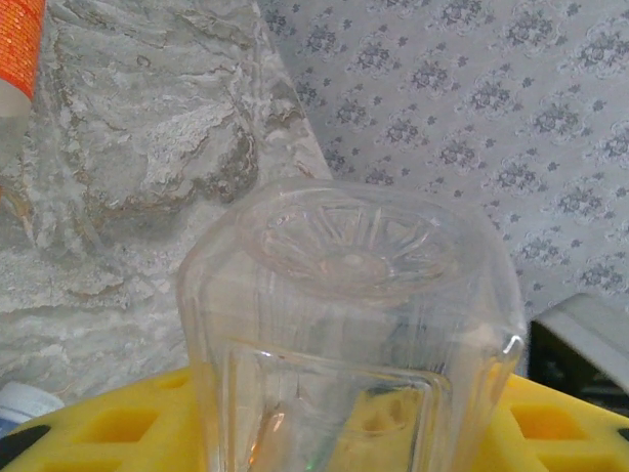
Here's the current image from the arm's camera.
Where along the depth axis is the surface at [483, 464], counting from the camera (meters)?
0.057 meters.
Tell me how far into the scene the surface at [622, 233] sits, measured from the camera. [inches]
20.4 inches.
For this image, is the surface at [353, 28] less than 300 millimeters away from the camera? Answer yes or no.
No.
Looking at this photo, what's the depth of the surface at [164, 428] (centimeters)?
6.3 centimeters.
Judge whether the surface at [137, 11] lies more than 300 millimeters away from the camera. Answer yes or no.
Yes.
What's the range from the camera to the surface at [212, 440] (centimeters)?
7.3 centimeters.
